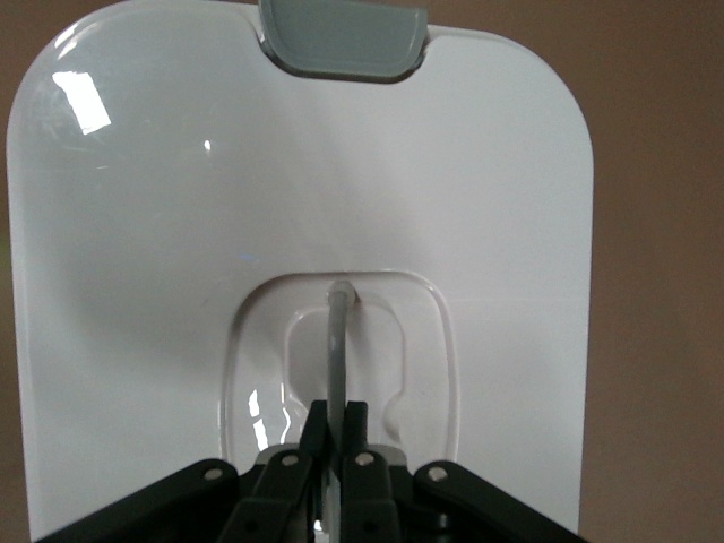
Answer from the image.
[request] Can you tell me which is farther away, the spot at (673, 508) or the spot at (156, 105)?
[reply] spot at (673, 508)
[request] Of the spot at (501, 467) and the spot at (189, 177), which lies nearer to the camera?
[reply] spot at (189, 177)
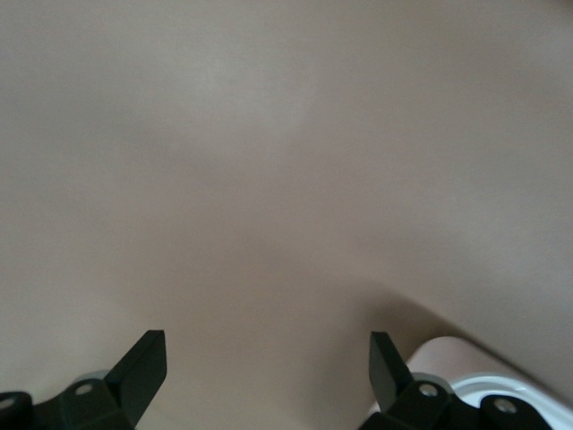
[request] Can you tell me which is farther away, the spot at (95, 164) or the spot at (394, 94)?
[reply] spot at (95, 164)
[request] Of the spot at (486, 25) and the spot at (70, 374), which lies nearer to the camera?
[reply] spot at (486, 25)
